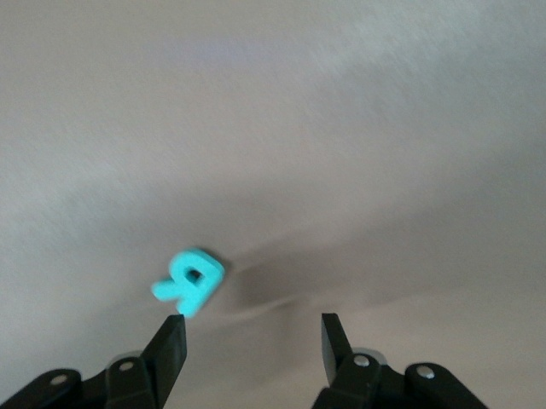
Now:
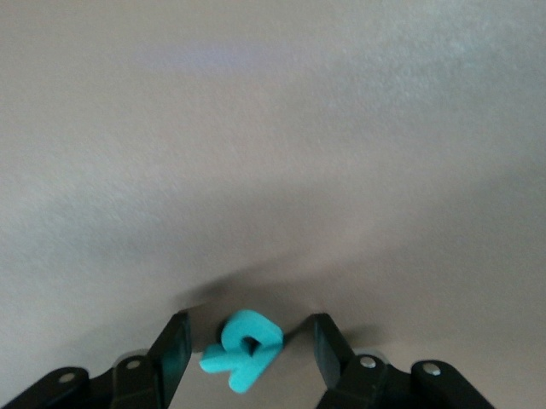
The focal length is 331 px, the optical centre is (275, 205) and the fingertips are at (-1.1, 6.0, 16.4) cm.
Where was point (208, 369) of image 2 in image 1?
[160, 297]
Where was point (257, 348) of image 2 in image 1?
[200, 279]
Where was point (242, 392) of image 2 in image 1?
[189, 316]
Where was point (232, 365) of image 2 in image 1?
[180, 294]
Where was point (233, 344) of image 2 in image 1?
[179, 274]
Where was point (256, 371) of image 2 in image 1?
[200, 299]
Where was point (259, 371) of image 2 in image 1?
[203, 298]
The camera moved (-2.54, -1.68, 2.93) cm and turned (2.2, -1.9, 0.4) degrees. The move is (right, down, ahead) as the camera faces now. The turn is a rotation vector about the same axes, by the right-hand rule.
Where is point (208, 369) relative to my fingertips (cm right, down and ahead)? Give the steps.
Same point in image 1: (160, 297)
Lens distortion: small
Without the rotation = (160, 297) rotated by (-2.2, 1.9, -0.4) degrees = (172, 311)
Parallax in y = 311 - 369 = -58 px
Pixels from centre = 311 - 205 = 106 px
Depth = (focal length · move down - pixels from centre · move ahead) / parallax = (331 · (-1.68) - 106 · 2.93) / (-58) = (-556.08 - 310.58) / (-58) = -866.66 / (-58) = 14.9 cm
Right of the camera = (x - centre x) · depth / focal length = (208 - 275) · 14.9 / 331 = -3.0 cm
Down from the camera = (y - centre y) · depth / focal length = (369 - 205) · 14.9 / 331 = 7.4 cm
Offset = (right, down, depth) - fingertips = (-3.0, 7.4, 14.9) - (-1.1, 6.0, 16.4) = (-1.9, 1.4, -1.5) cm
Between the fingers? maybe
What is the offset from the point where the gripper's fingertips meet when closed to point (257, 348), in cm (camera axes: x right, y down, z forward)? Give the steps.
Same point in image 1: (200, 279)
Lens distortion: small
Without the rotation = (200, 279) rotated by (-2.2, 1.9, -0.4) degrees = (211, 292)
Parallax in y = 292 - 348 = -56 px
Pixels from centre = 292 - 205 = 87 px
Depth = (focal length · move down - pixels from centre · move ahead) / parallax = (331 · (-1.68) - 87 · 2.93) / (-56) = (-556.08 - 254.91) / (-56) = -810.99 / (-56) = 14.5 cm
Right of the camera = (x - centre x) · depth / focal length = (257 - 275) · 14.5 / 331 = -0.8 cm
Down from the camera = (y - centre y) · depth / focal length = (348 - 205) · 14.5 / 331 = 6.3 cm
Offset = (right, down, depth) - fingertips = (-0.8, 6.3, 14.5) - (-1.1, 6.0, 16.4) = (0.3, 0.3, -1.9) cm
Between the fingers? yes
